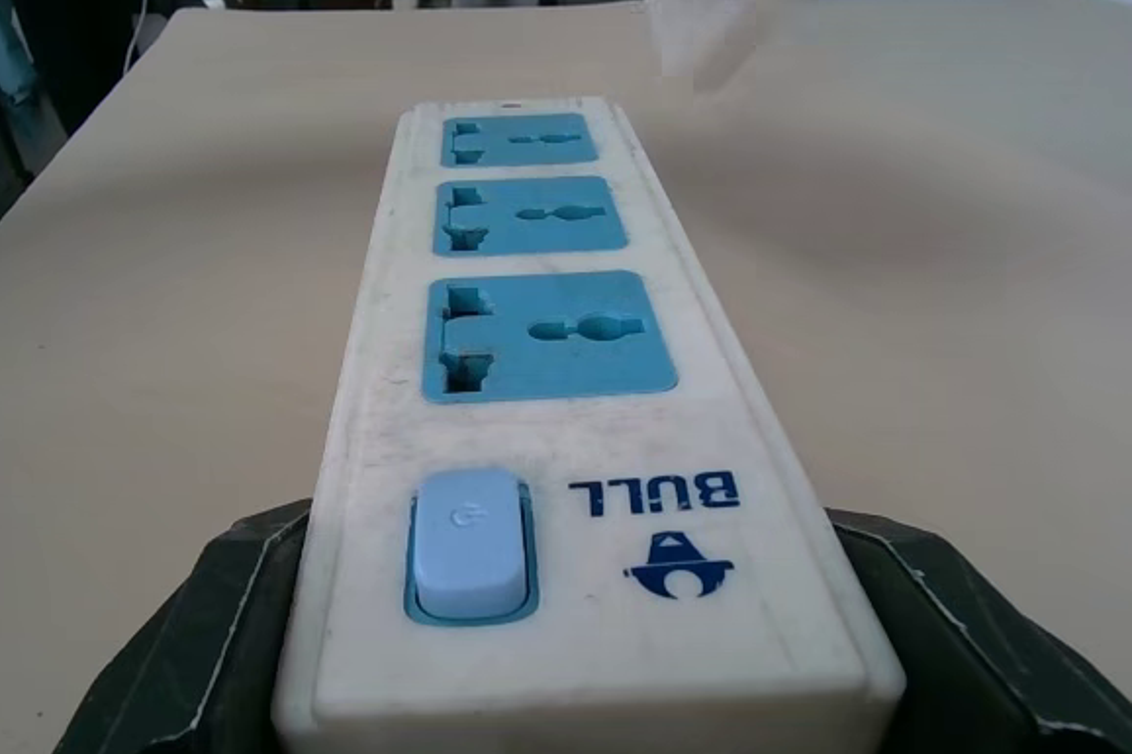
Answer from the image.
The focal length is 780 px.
The distance from the switch at (469, 568) to the power strip at (586, 627) is 12 millimeters.
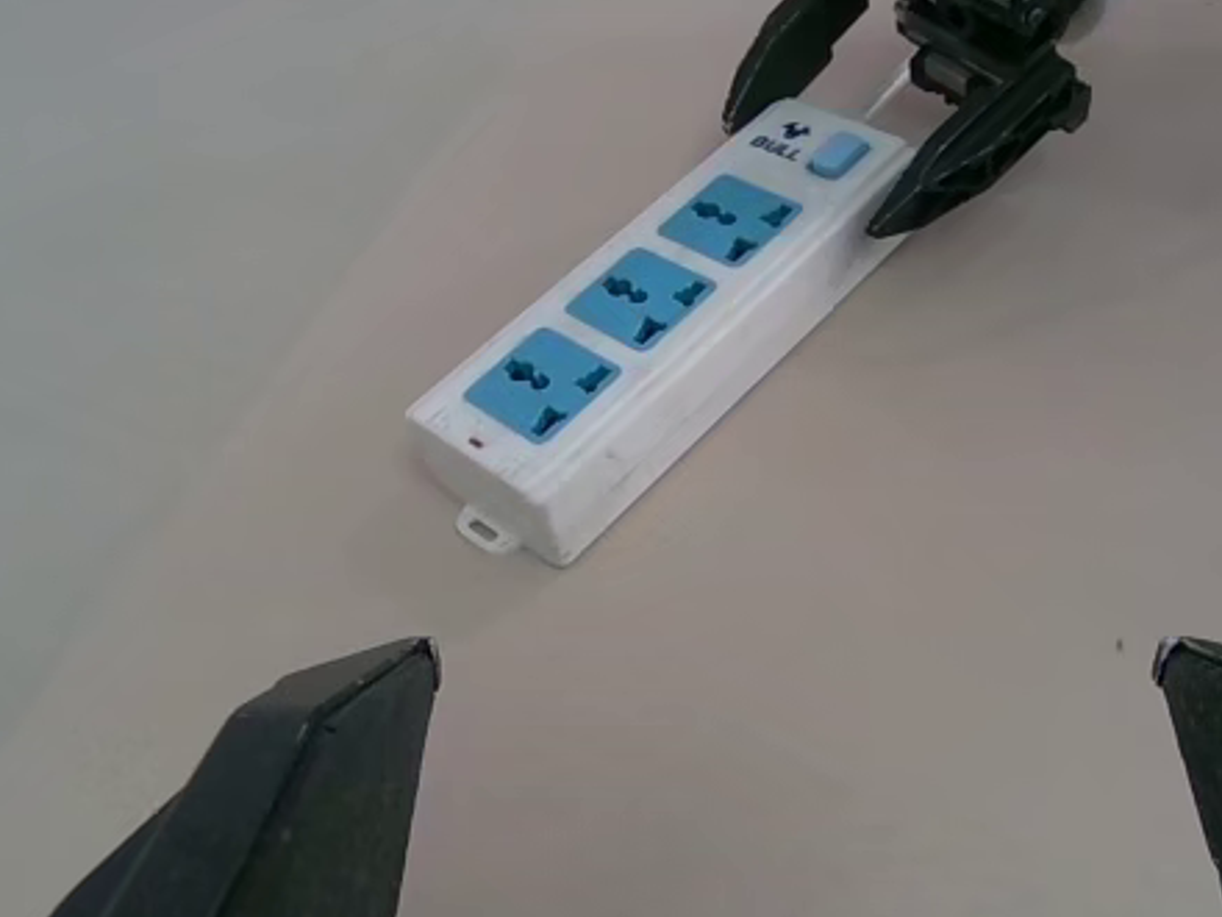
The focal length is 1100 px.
The distance from the power strip at (565, 418) to the blue switch at (842, 148) is 131 millimeters.
